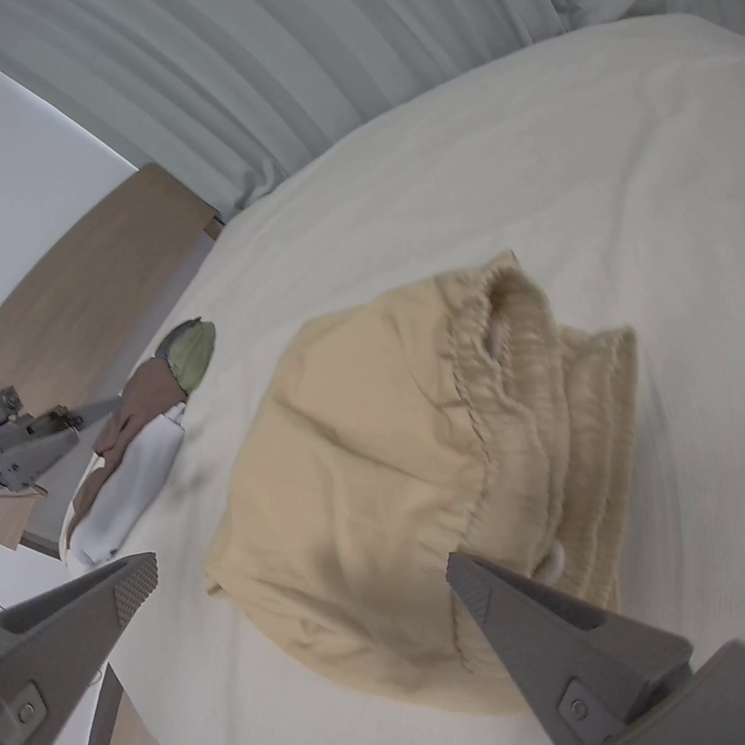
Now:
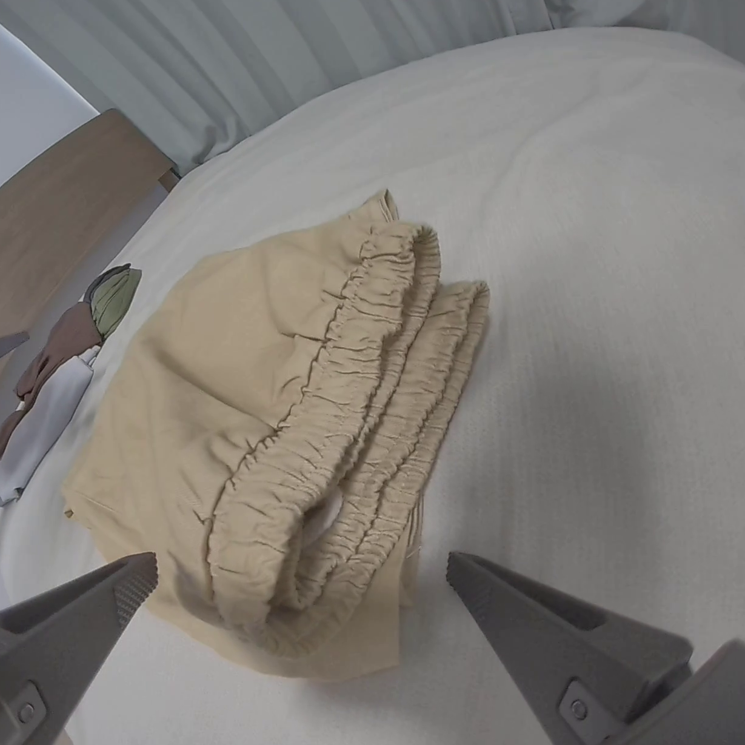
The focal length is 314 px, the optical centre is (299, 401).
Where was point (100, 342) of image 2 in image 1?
[184, 399]
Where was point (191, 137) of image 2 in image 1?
[231, 183]
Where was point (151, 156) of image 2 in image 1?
[194, 206]
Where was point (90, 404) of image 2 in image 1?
[193, 465]
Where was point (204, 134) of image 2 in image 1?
[243, 179]
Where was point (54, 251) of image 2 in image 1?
[112, 306]
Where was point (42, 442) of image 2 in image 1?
[137, 504]
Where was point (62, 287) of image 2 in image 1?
[123, 340]
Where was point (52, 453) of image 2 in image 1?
[150, 516]
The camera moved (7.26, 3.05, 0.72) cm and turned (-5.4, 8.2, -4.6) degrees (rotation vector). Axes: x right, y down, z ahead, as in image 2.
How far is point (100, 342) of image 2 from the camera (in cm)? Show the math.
Match in image 1: (184, 399)
Lens distortion: too large to triangulate
Depth: about 46.0 cm
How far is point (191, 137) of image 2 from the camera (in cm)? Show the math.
Match in image 1: (231, 183)
Lens distortion: too large to triangulate
Depth: about 99.0 cm
